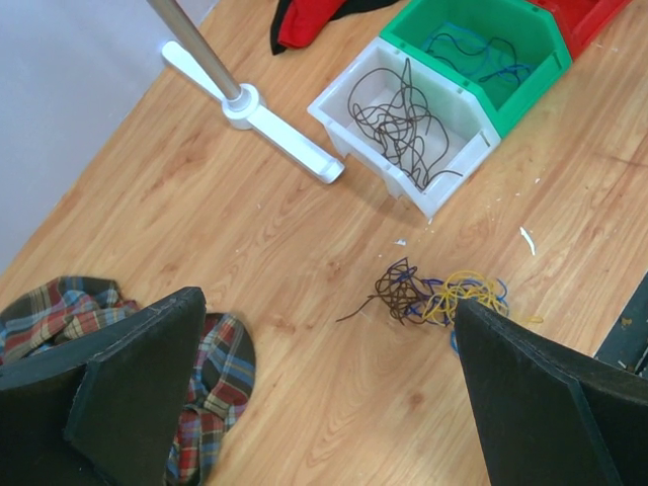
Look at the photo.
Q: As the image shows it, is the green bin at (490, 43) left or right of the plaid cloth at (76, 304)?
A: Right.
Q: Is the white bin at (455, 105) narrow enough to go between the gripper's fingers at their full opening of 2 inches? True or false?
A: False.
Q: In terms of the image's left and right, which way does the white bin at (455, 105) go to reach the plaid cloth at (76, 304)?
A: Left.
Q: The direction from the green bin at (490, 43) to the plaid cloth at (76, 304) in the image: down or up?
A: Down.
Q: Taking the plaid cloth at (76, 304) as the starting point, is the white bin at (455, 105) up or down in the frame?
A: Up.
